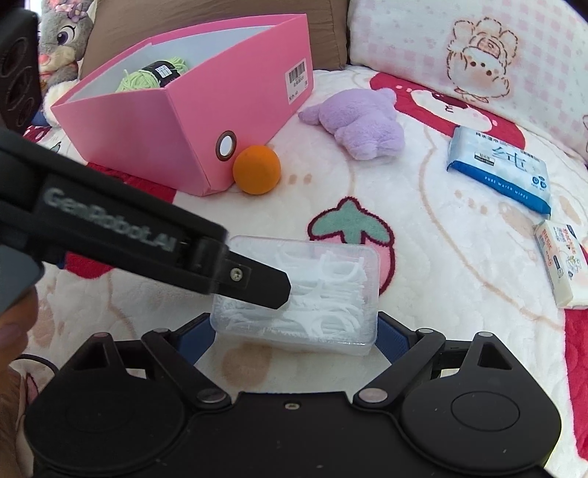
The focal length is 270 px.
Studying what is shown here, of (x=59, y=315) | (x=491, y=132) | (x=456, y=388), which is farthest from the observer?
(x=491, y=132)

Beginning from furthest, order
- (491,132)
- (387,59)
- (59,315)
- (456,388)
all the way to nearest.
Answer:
(387,59)
(491,132)
(59,315)
(456,388)

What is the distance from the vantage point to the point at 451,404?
0.152 ft

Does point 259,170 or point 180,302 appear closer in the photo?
point 180,302

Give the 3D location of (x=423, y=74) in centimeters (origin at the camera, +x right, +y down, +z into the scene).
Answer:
(18.4, -25.0, 28.4)

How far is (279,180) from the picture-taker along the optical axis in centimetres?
22.7

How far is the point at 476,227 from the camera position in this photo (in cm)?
17.9

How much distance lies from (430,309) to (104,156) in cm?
35.2

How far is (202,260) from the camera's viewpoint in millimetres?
67

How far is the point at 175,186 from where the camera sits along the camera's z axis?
23.3 centimetres

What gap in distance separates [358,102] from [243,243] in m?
0.175

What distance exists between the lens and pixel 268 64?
0.198 metres

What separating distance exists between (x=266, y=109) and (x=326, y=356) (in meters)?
0.211

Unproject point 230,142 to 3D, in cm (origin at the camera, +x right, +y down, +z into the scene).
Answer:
(-4.8, -9.1, 20.4)

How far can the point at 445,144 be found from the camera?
23.3cm

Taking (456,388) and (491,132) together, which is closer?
(456,388)

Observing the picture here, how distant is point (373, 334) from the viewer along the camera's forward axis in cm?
11.9

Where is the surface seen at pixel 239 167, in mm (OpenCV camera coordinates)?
(-41, -70, 209)

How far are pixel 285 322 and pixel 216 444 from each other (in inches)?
3.27

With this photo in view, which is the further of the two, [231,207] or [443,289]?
[231,207]

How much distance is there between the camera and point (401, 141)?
201mm

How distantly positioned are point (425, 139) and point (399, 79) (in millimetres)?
154
